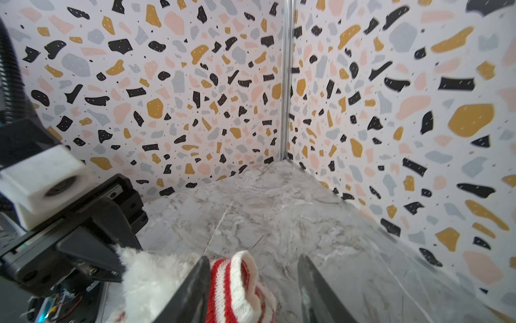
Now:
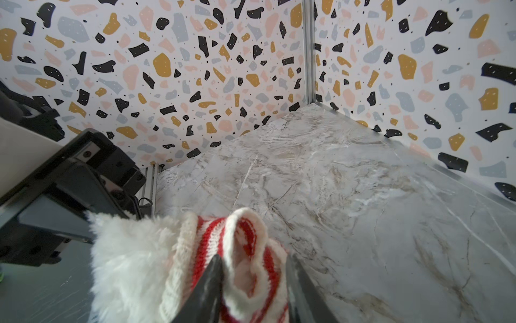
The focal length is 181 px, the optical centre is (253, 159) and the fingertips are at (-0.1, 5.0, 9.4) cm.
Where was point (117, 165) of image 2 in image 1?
[131, 206]
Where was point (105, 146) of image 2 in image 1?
[127, 189]
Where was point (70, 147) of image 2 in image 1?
[102, 188]
